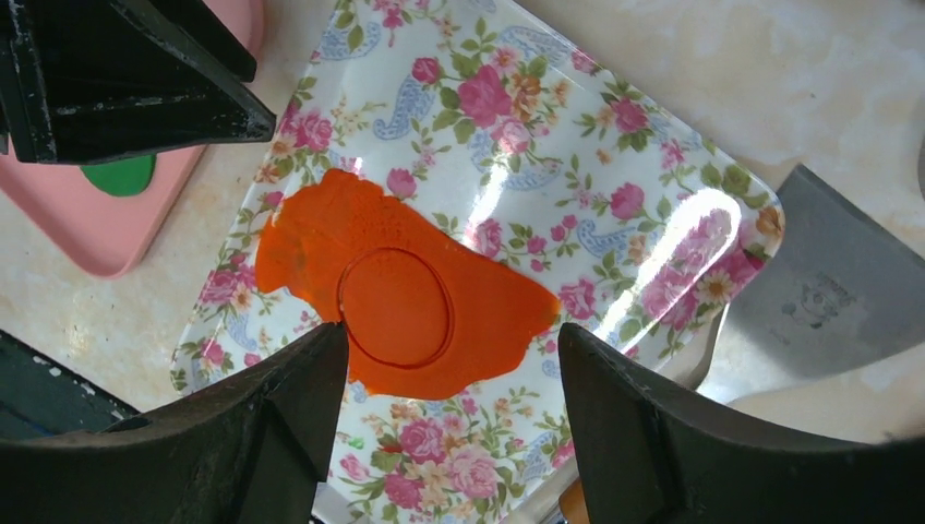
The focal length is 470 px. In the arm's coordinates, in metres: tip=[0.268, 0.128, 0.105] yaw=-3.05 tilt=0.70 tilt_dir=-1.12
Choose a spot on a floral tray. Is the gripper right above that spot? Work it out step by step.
Floral tray: pixel (454, 104)
Going straight down, the gripper lands at: (503, 270)
Gap right in the image ≈ -0.025 m
Gap up in the image ≈ 0.078 m
Image right, in the arm's axes = (cos(yaw), sin(yaw)) = (cos(-3.05), sin(-3.05)) = (-0.996, -0.091)
Image up, in the arm's axes = (-sin(yaw), cos(yaw)) = (0.091, -0.996)
Move = gap right * image right + gap up * image up = -0.025 * (-0.996, -0.091) + 0.078 * (0.091, -0.996) = (0.032, -0.075) m
New position = tip + move = (0.268, 0.128) + (0.032, -0.075) = (0.300, 0.053) m
Length of the move = sqrt(0.032^2 + (-0.075)^2) = 0.082 m
Lined up (within 0.02 m)? 0.082 >= 0.02, so no
